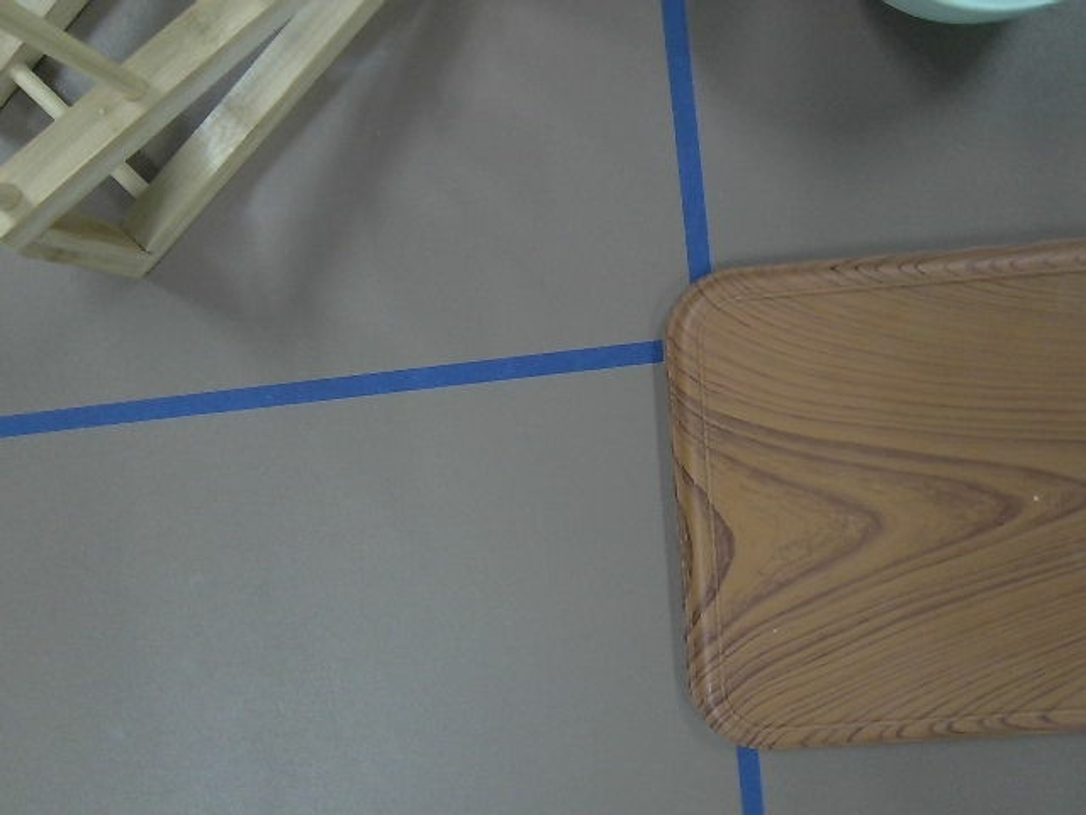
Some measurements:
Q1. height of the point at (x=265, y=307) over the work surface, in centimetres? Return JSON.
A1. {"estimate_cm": 0.0}

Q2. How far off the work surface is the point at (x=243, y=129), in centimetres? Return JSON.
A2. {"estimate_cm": 1.8}

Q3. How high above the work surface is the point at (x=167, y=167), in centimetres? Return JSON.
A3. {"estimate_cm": 1.7}

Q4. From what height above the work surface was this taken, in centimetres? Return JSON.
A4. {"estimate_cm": 35.9}

